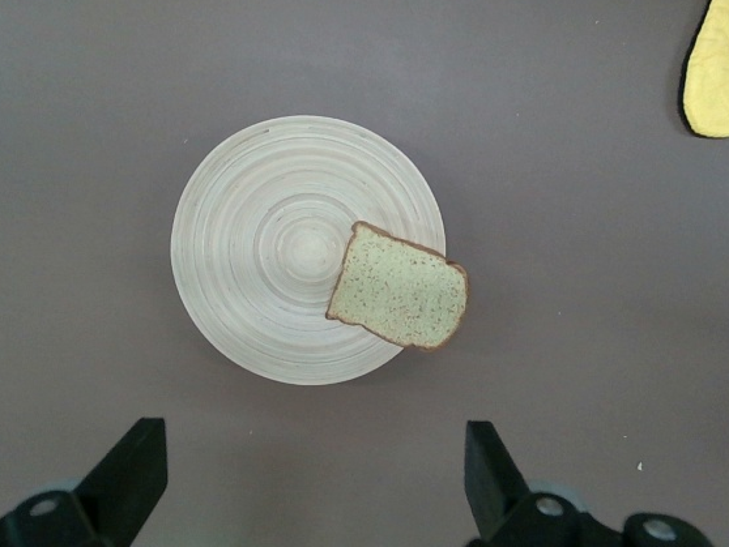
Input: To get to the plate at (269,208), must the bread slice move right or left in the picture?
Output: left
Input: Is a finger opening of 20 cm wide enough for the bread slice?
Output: yes
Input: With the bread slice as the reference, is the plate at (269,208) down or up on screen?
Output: up
